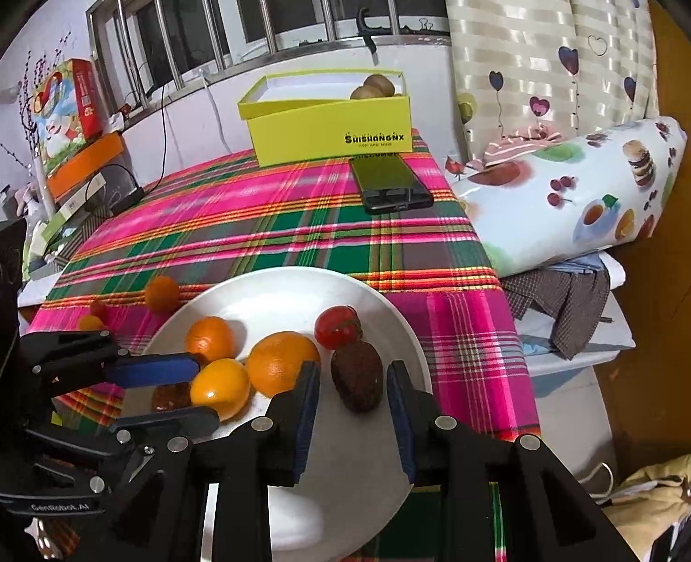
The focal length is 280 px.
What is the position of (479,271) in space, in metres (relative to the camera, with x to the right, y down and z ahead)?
(0.105, -0.009, 0.207)

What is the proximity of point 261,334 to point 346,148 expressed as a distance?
35.4 cm

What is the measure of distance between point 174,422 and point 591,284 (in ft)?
2.081

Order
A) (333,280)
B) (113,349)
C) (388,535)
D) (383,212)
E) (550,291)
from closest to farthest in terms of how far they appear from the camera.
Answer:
(388,535)
(113,349)
(333,280)
(383,212)
(550,291)

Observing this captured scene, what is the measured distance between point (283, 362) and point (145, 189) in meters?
0.760

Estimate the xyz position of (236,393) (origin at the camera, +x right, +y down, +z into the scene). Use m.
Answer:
(-0.059, 0.060, 0.136)

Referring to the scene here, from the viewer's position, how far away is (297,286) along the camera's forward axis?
0.197 metres

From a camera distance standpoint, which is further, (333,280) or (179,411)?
(333,280)

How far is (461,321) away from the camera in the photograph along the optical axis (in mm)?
176

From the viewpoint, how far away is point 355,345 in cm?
15.0

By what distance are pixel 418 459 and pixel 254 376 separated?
102mm

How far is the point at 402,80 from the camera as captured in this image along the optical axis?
417 mm

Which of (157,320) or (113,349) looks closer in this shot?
(113,349)

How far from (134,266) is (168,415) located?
31.3 cm

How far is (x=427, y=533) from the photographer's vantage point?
0.294 feet

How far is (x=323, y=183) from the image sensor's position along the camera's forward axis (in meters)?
0.365

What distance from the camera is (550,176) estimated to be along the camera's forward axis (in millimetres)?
300

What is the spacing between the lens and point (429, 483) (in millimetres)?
61

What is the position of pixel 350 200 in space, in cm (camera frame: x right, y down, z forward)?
(0.6, -9.2, 31.6)

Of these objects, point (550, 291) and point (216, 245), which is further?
point (550, 291)

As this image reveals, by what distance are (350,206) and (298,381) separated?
0.786 feet

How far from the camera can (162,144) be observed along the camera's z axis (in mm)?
628

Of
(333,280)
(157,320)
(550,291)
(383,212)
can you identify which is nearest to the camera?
(333,280)
